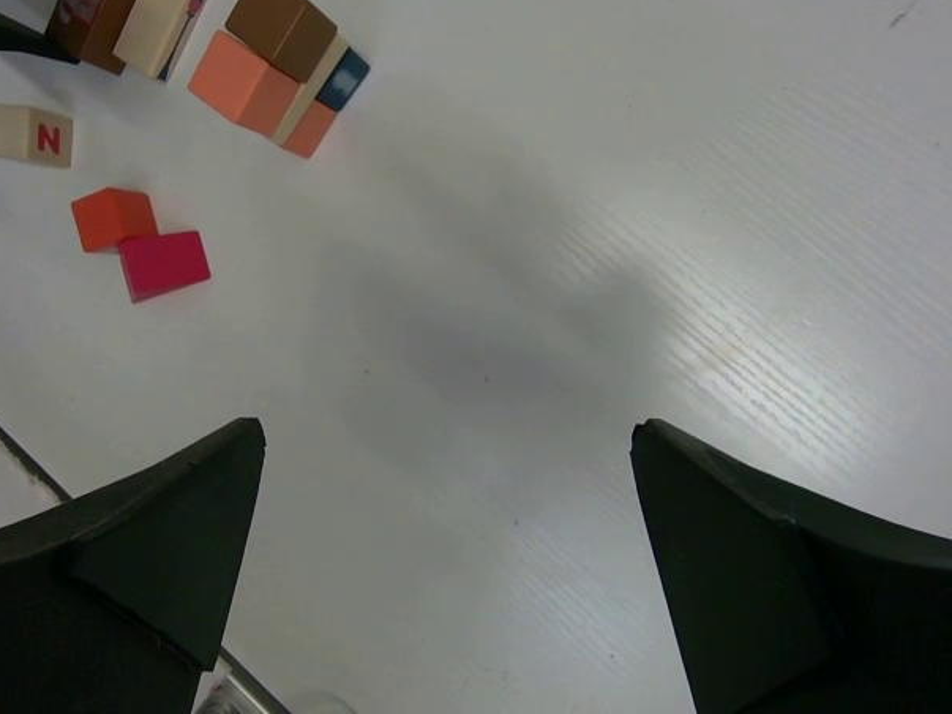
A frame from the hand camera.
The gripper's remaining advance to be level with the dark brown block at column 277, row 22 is 7 inches.
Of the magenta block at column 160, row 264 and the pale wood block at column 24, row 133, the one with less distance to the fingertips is the magenta block.
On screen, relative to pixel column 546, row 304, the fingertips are lower.
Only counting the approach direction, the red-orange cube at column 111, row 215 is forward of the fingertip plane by 8 inches.
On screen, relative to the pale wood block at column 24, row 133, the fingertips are lower.
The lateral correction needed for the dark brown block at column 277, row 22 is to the left.
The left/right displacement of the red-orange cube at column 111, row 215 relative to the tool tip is 7 inches to the left.
